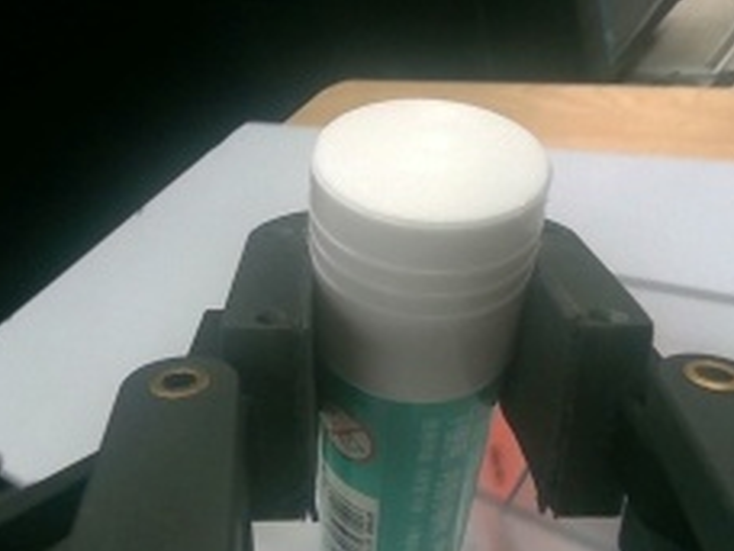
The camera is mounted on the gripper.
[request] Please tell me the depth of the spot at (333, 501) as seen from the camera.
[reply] 0.114 metres
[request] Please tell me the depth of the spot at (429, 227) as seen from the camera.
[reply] 0.075 metres
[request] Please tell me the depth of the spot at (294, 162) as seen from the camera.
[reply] 0.517 metres
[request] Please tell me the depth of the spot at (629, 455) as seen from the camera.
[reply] 0.079 metres
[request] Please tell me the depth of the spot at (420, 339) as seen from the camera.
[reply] 0.084 metres
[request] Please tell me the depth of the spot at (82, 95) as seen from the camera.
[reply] 0.727 metres
